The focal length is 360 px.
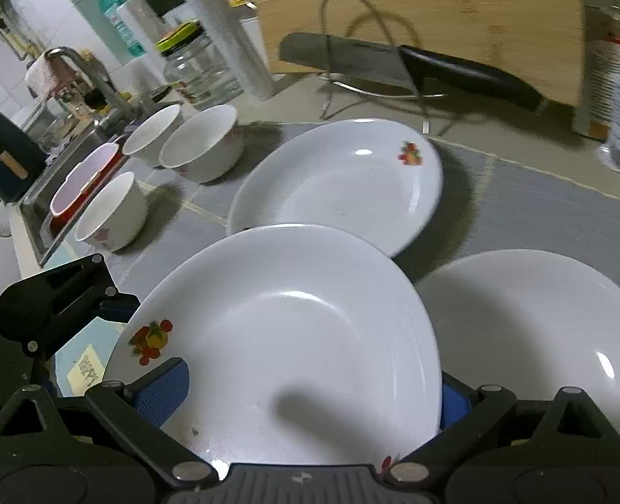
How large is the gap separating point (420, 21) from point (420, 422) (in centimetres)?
30.8

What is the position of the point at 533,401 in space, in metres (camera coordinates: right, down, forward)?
(0.061, 0.039, 0.081)

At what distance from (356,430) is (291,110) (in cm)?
42.1

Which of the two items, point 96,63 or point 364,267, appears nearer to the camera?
point 364,267

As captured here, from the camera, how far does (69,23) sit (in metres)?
0.763

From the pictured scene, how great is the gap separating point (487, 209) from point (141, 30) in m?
0.625

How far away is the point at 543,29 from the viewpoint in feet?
0.651

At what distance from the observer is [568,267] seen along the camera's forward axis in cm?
17.5

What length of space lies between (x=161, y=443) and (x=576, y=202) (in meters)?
0.293

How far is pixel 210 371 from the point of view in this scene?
17.1cm

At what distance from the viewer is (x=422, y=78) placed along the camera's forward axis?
0.960 feet

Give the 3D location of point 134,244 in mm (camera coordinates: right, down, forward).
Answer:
(-217, -13, 423)

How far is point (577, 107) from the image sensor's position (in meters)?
0.239

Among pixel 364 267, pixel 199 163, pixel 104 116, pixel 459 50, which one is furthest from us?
pixel 104 116

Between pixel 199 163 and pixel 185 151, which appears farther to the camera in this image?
pixel 185 151

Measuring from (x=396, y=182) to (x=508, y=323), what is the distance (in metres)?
0.150

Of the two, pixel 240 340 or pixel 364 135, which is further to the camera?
pixel 364 135

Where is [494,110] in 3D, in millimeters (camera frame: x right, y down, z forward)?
(183, -143, 317)

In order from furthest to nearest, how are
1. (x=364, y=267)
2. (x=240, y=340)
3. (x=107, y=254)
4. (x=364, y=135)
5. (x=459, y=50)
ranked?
1. (x=107, y=254)
2. (x=364, y=135)
3. (x=459, y=50)
4. (x=240, y=340)
5. (x=364, y=267)

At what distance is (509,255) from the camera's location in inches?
7.71

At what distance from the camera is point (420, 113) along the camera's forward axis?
35.6 centimetres

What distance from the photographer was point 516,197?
250mm

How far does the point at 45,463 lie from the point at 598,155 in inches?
14.72
